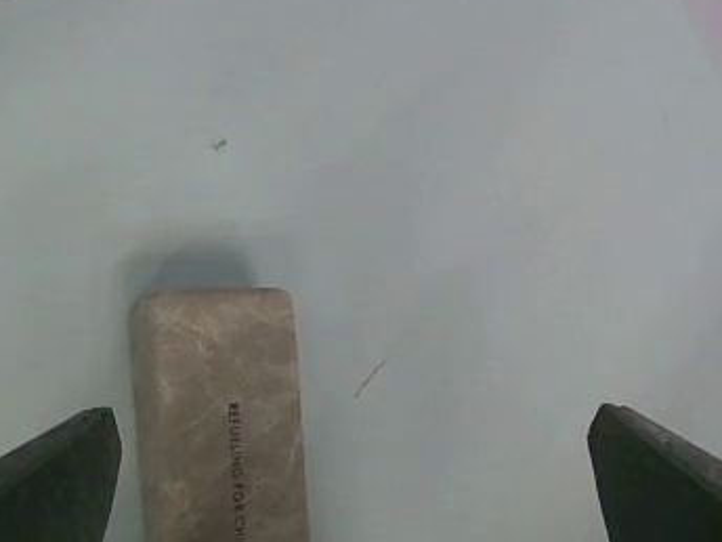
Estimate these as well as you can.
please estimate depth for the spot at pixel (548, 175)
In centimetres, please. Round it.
Measured from the camera, the spot at pixel (548, 175) is 51 centimeters away.

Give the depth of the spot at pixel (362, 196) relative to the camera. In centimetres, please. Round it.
Seen from the camera, the spot at pixel (362, 196) lies at a depth of 43 centimeters.

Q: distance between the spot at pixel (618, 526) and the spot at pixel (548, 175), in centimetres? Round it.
As the crow flies, the spot at pixel (618, 526) to the spot at pixel (548, 175) is 39 centimeters.

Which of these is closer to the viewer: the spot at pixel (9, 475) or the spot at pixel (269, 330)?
Depth-wise, of the spot at pixel (9, 475) and the spot at pixel (269, 330), the nearer is the spot at pixel (9, 475).

